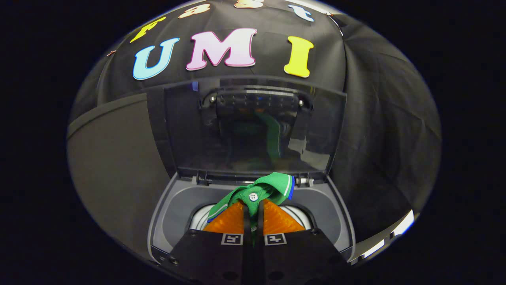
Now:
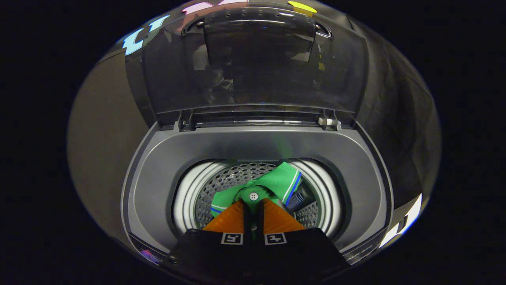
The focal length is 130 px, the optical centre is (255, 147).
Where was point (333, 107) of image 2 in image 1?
[307, 170]
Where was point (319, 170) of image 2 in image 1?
[297, 212]
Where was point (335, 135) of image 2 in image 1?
[307, 190]
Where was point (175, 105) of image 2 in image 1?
[193, 163]
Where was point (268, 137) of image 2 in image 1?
hidden
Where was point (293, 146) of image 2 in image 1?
hidden
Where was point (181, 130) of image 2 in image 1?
[198, 183]
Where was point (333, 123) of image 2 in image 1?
[306, 181]
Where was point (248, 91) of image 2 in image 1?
[247, 160]
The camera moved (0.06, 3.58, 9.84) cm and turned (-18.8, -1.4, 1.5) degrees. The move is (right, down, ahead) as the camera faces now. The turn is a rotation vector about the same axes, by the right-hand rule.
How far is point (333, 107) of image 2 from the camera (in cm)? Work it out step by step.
Same point in image 1: (307, 170)
Lens distortion: too large to triangulate
Depth by eye ≈ 18.2 cm
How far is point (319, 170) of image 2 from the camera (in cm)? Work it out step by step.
Same point in image 1: (297, 212)
Lens distortion: too large to triangulate
Depth by eye ≈ 21.9 cm
